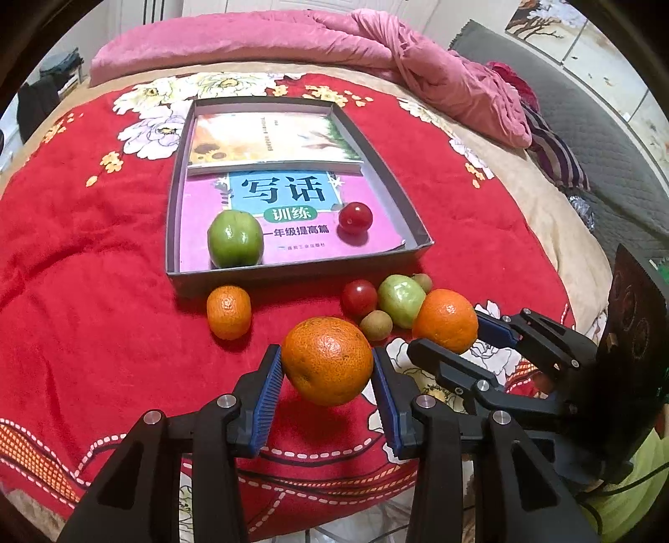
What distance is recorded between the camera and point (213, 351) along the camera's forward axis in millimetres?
167

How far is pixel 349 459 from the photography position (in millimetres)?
160

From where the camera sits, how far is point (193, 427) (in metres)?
0.067

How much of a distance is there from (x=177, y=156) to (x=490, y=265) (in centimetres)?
38.2

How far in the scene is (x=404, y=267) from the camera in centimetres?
24.5

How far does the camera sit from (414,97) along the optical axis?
575 mm

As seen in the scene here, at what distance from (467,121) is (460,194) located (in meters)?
0.483

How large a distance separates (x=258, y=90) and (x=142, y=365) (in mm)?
451

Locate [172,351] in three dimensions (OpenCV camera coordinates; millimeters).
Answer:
(-112, 47, 155)

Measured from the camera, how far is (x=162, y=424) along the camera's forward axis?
60 millimetres

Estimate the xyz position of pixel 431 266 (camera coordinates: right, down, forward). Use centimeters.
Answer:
(10.7, -2.1, 25.6)

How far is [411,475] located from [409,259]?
0.661ft

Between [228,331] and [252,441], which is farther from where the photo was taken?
[228,331]

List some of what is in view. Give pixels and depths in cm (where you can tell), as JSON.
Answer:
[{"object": "red floral blanket", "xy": [84, 259]}, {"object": "red cherry tomato", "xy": [355, 217], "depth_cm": 22.6}, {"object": "green apple", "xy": [235, 239], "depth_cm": 16.8}]

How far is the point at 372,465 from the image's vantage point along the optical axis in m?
0.163

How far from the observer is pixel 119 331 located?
14.4 centimetres

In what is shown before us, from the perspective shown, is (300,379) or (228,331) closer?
(300,379)

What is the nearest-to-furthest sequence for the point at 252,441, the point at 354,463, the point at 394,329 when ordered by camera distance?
the point at 252,441 → the point at 354,463 → the point at 394,329
